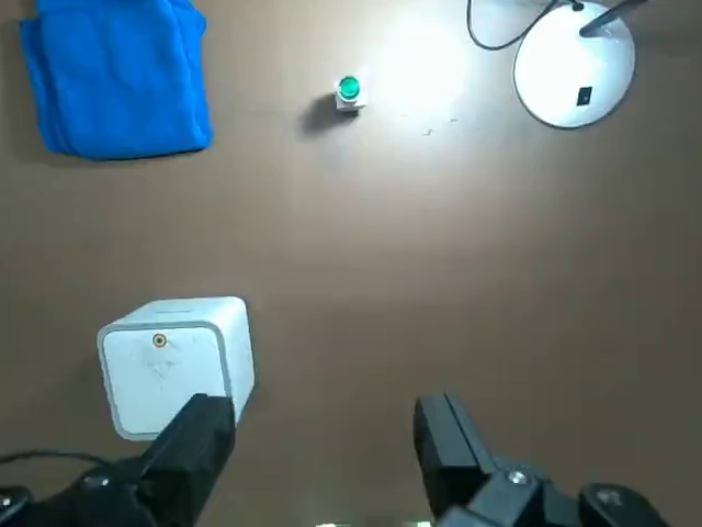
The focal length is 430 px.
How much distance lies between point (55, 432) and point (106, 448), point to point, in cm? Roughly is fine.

8 centimeters

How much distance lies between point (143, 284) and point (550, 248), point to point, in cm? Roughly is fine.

56 centimeters

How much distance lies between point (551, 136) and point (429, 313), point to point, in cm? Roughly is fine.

28 centimeters

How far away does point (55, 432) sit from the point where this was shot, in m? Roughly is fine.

0.64 meters

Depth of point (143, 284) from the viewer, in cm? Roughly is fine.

59 centimeters

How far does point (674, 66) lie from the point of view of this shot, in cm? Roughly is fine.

51 centimeters

